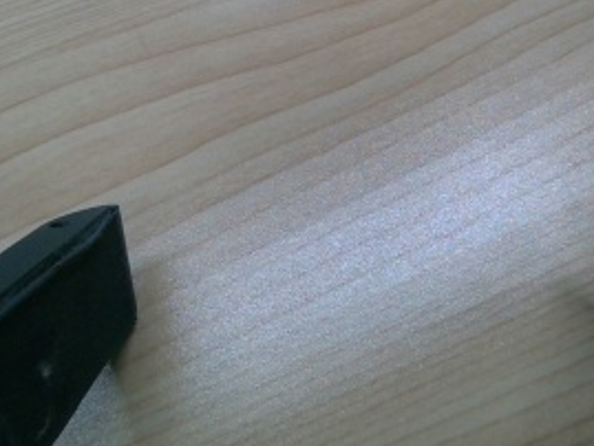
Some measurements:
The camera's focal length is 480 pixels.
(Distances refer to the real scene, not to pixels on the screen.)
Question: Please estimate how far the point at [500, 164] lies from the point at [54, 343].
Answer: About 9.7 centimetres.

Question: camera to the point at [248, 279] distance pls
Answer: About 10.5 centimetres.

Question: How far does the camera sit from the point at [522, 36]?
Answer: About 12.5 centimetres.

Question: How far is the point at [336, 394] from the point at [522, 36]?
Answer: About 10.4 centimetres.

